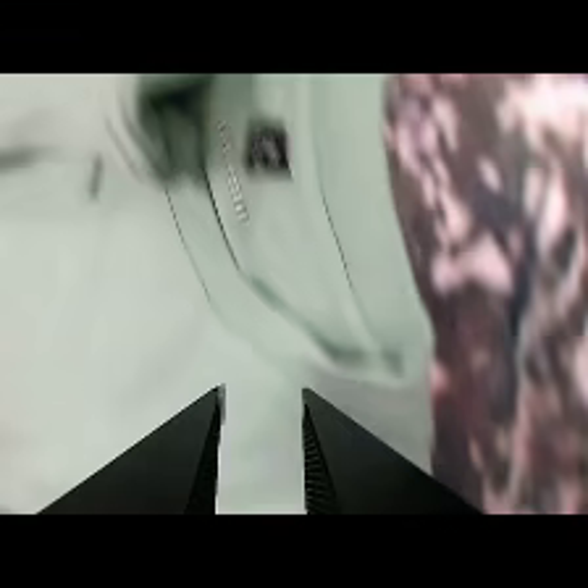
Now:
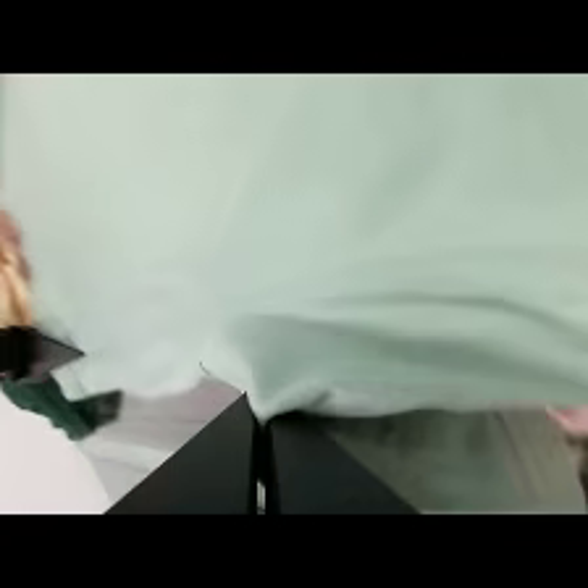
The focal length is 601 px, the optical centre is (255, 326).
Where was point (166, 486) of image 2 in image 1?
on the gripper
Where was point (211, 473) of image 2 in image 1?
on the gripper
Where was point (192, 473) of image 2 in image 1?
on the gripper
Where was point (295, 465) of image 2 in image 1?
on the gripper
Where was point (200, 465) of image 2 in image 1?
on the gripper
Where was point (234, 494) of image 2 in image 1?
on the gripper
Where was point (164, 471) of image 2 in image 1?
on the gripper
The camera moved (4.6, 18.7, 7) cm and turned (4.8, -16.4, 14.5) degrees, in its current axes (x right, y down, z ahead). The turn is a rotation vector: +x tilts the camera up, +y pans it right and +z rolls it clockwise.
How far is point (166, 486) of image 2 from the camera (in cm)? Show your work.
In image 1: it moves with the camera, so can't triangulate
Depth by eye ≈ 13.1 cm
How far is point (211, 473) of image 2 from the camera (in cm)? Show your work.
In image 1: it moves with the camera, so can't triangulate
Depth by eye ≈ 13.8 cm
